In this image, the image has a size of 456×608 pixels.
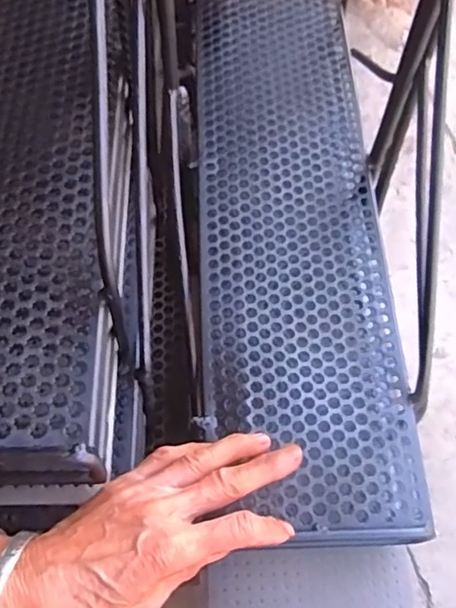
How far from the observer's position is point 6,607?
26.5cm

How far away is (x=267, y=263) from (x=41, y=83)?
8.22 inches

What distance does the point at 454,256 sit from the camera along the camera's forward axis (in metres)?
0.645

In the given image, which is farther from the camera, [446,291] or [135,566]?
[446,291]

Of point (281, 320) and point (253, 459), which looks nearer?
point (253, 459)

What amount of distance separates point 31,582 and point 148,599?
0.203ft

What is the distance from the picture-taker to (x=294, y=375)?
0.394m

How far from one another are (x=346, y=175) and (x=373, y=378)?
0.606ft

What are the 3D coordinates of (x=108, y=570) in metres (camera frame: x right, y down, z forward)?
(-0.061, 0.135, 0.275)

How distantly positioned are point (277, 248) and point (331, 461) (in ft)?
0.565

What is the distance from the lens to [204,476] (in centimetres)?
32.8

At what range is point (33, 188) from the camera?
374 millimetres

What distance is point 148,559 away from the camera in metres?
0.279

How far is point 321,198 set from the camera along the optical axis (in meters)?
0.478

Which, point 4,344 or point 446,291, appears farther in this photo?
point 446,291

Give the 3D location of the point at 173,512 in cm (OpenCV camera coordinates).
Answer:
(-3.0, 11.4, 30.2)

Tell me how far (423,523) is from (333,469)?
6.5 cm

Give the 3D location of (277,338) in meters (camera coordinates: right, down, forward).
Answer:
(0.036, 0.025, 0.409)

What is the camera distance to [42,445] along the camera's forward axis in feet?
0.927

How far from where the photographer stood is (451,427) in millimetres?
544

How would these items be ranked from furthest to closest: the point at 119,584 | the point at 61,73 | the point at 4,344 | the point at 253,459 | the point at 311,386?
the point at 61,73 → the point at 311,386 → the point at 253,459 → the point at 4,344 → the point at 119,584

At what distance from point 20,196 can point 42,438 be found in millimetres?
164

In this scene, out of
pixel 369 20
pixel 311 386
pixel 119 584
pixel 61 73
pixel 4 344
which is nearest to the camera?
pixel 119 584
